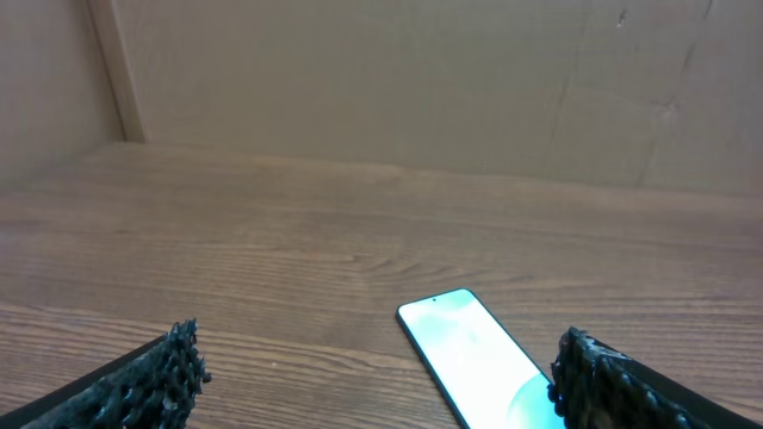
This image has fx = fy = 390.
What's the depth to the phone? 276 mm
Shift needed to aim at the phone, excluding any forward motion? right 79 mm / down 156 mm
